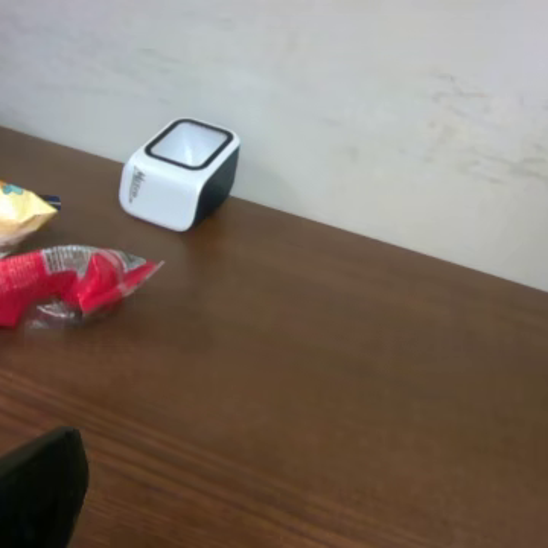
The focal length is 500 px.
### side-to-side offset of the snack bag near x=70, y=280 from fingertips
Answer in cm.
left by 17.7 centimetres

### how far do I still have to push forward to be even with the snack bag near x=70, y=280
Answer in cm.
23.4 centimetres

